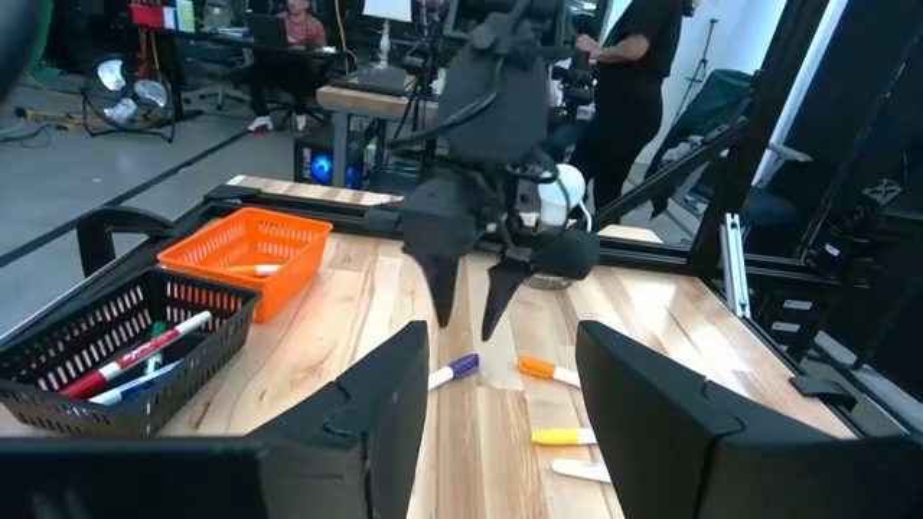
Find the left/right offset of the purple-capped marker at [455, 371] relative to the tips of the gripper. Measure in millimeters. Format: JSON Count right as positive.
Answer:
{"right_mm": -20}
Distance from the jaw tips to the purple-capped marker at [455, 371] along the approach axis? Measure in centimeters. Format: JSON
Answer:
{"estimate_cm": 26.7}
